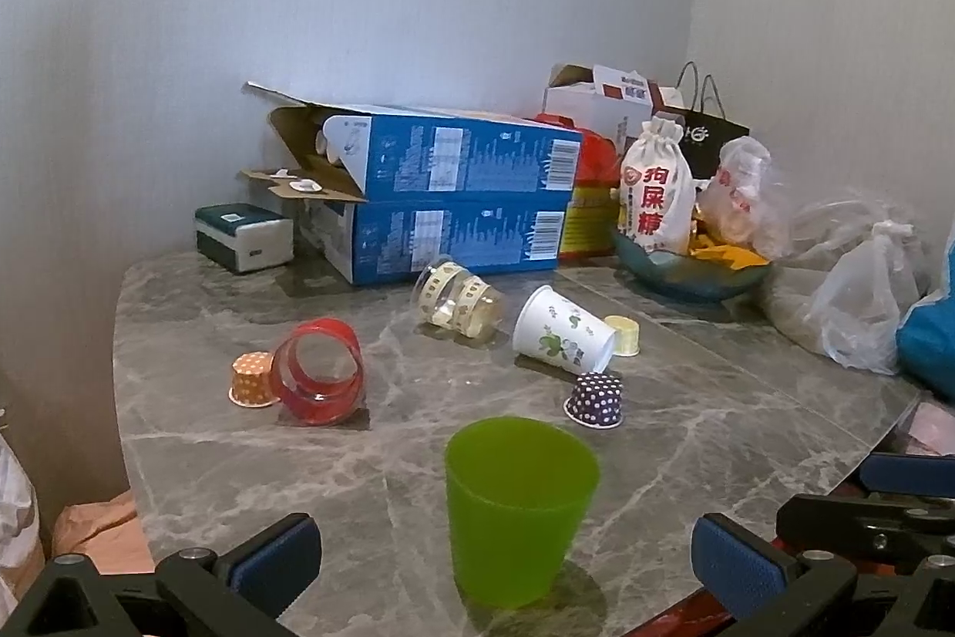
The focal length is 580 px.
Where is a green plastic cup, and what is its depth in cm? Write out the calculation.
Position in the image: (519, 481)
Opposite edges: (520, 418), (528, 603)
Span in pixels = sqrt((528 - 520)^2 + (603 - 418)^2) = 185 px
Real span: about 9.6 cm
Depth = focal length * real span / span in pixels = 580 * 9.6 / 185 = 30.1 cm
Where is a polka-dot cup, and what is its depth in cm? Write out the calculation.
Position in the image: (592, 405)
Opposite edges: (566, 401), (621, 401)
Span in pixels = 621 - 566 = 55 px
Real span: about 4.4 cm
Depth = focal length * real span / span in pixels = 580 * 4.4 / 55 = 46.4 cm
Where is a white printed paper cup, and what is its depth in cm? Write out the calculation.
Position in the image: (553, 331)
Opposite edges: (520, 313), (611, 355)
Span in pixels = sqrt((611 - 520)^2 + (355 - 313)^2) = 100 px
Real span: about 8.8 cm
Depth = focal length * real span / span in pixels = 580 * 8.8 / 100 = 51.0 cm
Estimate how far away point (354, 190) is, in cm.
60.4
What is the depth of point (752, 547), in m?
0.11
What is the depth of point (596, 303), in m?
0.70
